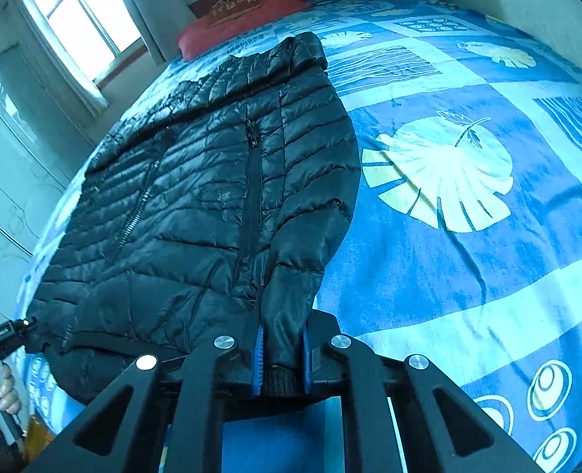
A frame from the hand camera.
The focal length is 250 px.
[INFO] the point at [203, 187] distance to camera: 213 millimeters
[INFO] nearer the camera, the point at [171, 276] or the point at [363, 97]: the point at [171, 276]
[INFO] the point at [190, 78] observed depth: 697 millimeters
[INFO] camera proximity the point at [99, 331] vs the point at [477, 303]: the point at [477, 303]
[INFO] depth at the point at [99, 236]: 248 millimeters
